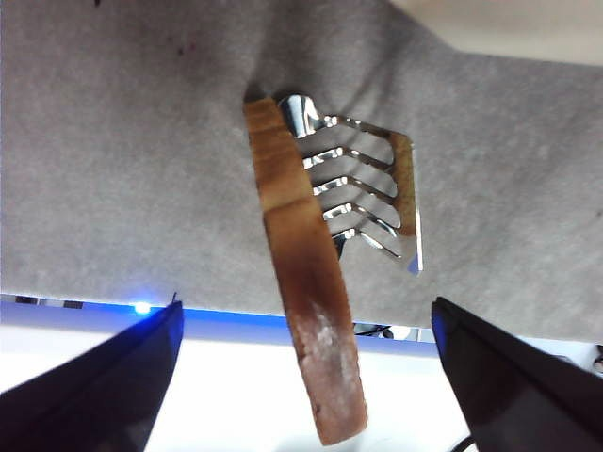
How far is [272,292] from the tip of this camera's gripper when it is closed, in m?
0.149

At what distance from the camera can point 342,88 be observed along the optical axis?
240mm

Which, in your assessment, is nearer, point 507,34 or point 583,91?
point 507,34

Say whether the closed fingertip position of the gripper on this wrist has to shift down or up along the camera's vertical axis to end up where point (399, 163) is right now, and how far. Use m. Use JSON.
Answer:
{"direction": "up", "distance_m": 0.059}

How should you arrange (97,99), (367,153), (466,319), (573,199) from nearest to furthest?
1. (466,319)
2. (97,99)
3. (367,153)
4. (573,199)

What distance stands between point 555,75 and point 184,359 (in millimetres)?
310

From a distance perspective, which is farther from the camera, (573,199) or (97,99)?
(573,199)

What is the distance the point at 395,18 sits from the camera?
0.770 feet

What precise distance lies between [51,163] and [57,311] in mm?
87

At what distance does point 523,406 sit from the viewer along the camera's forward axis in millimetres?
87

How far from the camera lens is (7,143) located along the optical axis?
7.67 inches

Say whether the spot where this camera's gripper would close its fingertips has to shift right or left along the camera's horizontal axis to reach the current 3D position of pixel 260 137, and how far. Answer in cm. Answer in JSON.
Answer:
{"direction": "left", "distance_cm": 1.9}

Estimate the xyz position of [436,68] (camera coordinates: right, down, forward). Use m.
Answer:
(0.076, -0.094, 0.255)

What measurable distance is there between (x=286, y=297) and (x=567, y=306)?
1.253 feet

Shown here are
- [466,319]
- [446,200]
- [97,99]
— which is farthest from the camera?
[446,200]

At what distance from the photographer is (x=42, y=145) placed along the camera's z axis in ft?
0.657

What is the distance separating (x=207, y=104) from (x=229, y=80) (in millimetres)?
16

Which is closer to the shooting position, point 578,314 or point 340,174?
point 340,174

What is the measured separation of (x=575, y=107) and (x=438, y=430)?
0.310 m

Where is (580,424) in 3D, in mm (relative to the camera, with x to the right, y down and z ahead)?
(45, 33, 71)

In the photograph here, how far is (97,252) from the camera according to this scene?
22.9 centimetres

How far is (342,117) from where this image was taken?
246mm

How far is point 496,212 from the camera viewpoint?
1.048 ft

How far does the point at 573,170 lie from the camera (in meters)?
0.330

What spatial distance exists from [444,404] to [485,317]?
100 millimetres

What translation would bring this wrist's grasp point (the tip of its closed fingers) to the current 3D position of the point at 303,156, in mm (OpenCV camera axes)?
(-3, -68, 116)

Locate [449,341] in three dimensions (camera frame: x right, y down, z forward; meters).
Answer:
(0.039, 0.031, 0.118)
